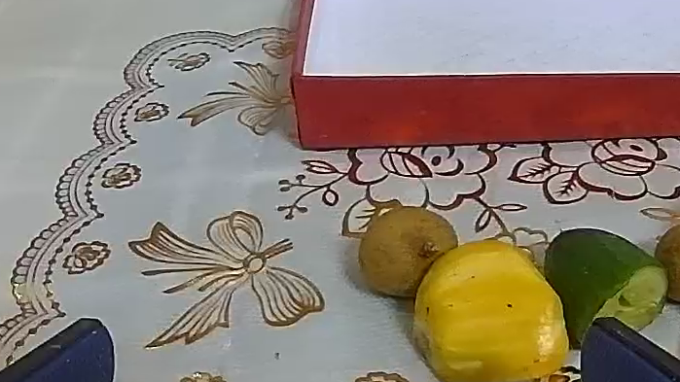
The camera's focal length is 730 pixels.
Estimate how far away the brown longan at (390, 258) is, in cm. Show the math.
Physical span: about 3.1 cm
Opposite edges: (367, 287), (430, 210)
Apparent span = sqrt((430 - 367)^2 + (287 - 210)^2) = 99 px
Distance from the camera = focal length * physical span / apparent span = 730 * 3.1 / 99 = 22.9 cm
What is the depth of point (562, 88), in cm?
27.9
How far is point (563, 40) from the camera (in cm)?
37.0
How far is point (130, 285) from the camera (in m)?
0.240
